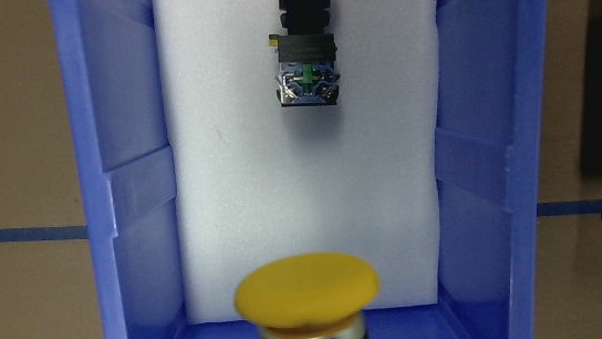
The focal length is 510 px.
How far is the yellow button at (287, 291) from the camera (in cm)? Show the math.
Actual size ~ 4.3 cm
Endpoints: (235, 296), (377, 285)
Size in the image = sqrt((377 - 235)**2 + (296 - 285)**2) = 142 px
Depth = focal length * actual size / size in the image = 510 * 4.3 / 142 = 15.4 cm
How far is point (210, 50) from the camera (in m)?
0.332
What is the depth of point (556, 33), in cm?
34.4
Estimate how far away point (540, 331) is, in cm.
38.8
